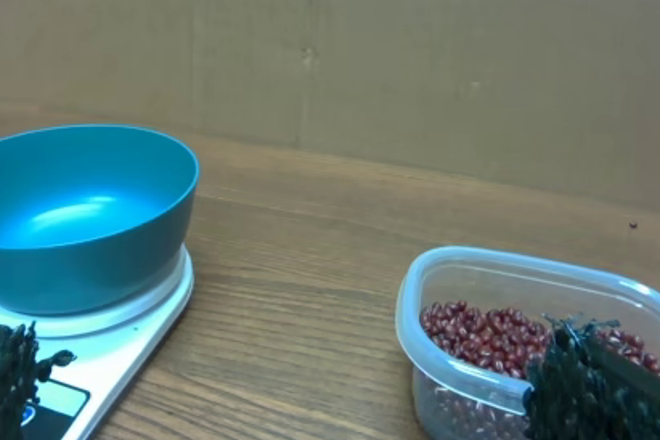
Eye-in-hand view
[request] If you stood beside the camera facing the same way as the lens, which side is the deep round teal-blue bowl located at (55, 212) on, right or left?
[reply] left
[request] Someone sees this photo directly on a screen. Which half, right or left, should they look at to find the deep round teal-blue bowl located at (55, 212)?
[reply] left
